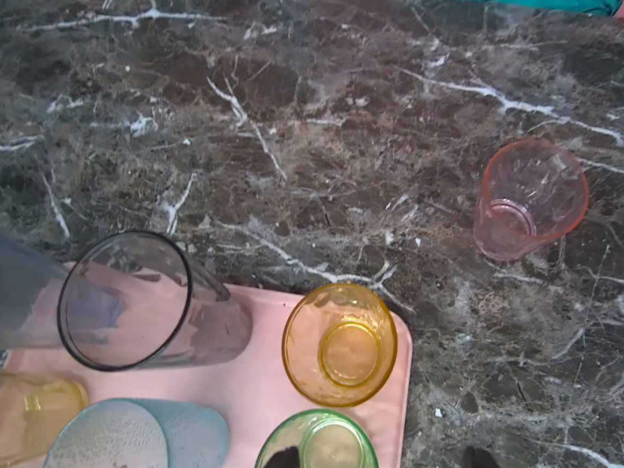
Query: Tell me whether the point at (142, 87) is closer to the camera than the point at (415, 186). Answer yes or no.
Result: no
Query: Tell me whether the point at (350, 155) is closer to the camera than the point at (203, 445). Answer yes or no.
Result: no
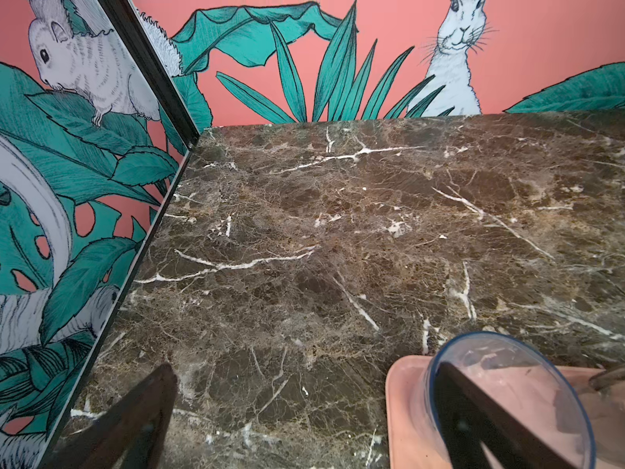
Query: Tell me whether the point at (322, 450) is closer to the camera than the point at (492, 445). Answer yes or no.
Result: no
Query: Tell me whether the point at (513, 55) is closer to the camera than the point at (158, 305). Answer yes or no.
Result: no
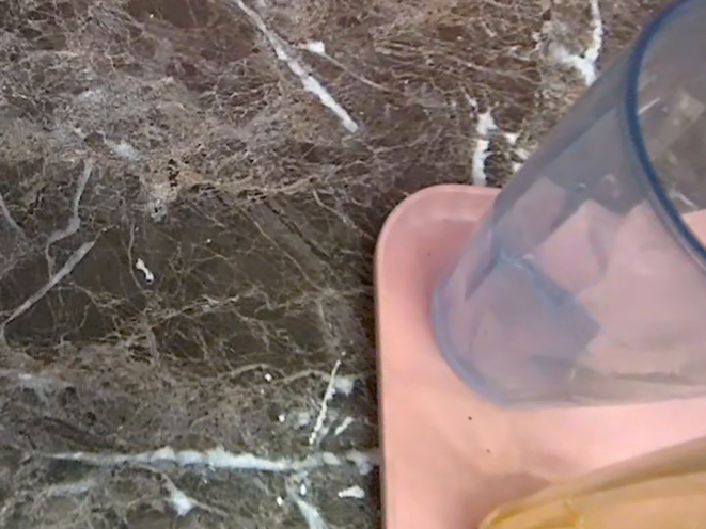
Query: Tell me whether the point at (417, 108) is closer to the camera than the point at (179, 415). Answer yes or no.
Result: no
